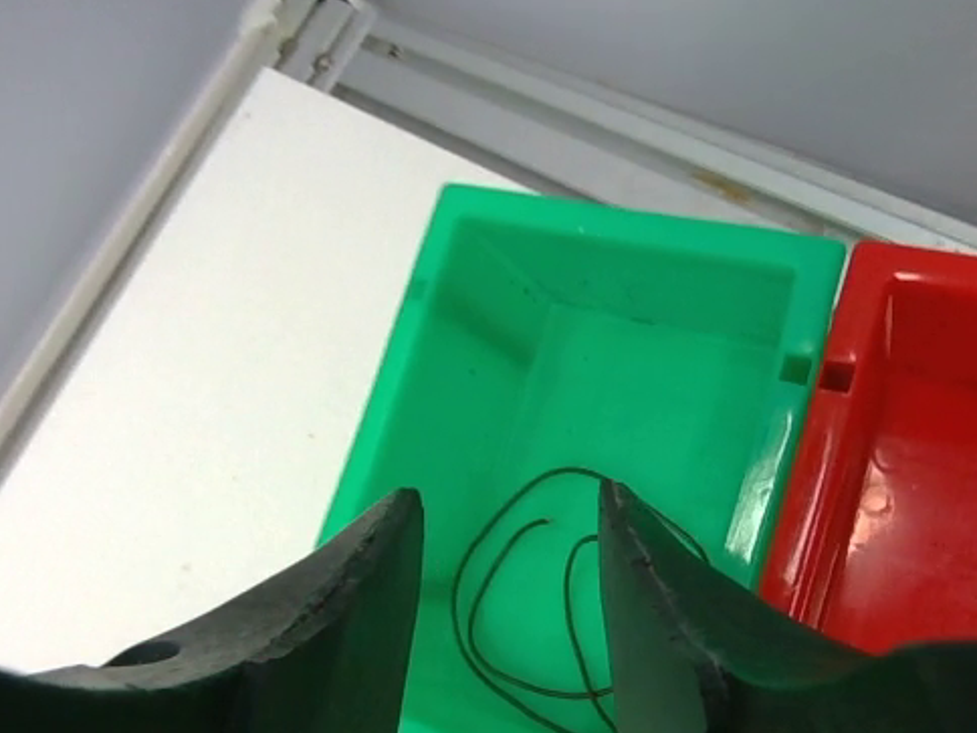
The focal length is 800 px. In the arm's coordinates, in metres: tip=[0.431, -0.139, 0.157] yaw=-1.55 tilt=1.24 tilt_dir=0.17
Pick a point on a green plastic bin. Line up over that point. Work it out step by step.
Green plastic bin: at (642, 348)
Where the gripper would land: (685, 580)
Gap right in the image ~ -0.007 m
Gap up in the image ~ 0.081 m
Image right, in the arm's axes = (cos(yaw), sin(yaw)) = (cos(-1.55), sin(-1.55)) = (0.021, -1.000)
Image up, in the arm's axes = (-sin(yaw), cos(yaw)) = (1.000, 0.021)
Move = gap right * image right + gap up * image up = -0.007 * (0.021, -1.000) + 0.081 * (1.000, 0.021) = (0.081, 0.009) m
Goal = tip + move = (0.431, -0.139) + (0.081, 0.009) = (0.512, -0.130) m
Distance to move = sqrt(0.081**2 + 0.009**2) = 0.081 m
Lined up already (within 0.02 m)? 0.081 >= 0.02, so no
